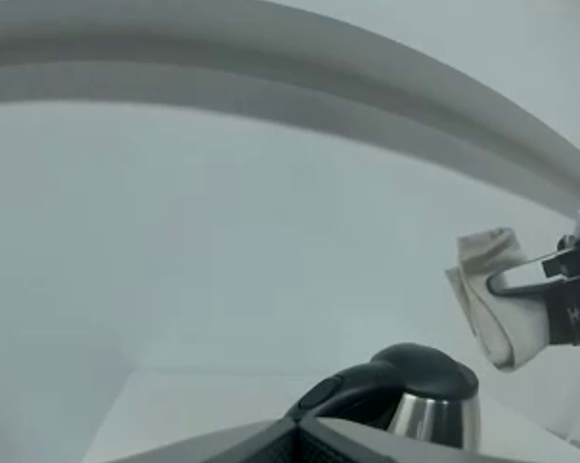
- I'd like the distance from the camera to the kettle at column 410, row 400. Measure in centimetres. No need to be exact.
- about 16cm
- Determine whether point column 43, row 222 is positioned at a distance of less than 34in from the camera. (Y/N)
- Y
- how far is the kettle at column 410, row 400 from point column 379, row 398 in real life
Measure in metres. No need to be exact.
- about 0.02m
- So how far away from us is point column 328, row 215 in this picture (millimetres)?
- about 615mm
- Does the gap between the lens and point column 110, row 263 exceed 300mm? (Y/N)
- Y
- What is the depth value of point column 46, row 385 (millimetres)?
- about 476mm
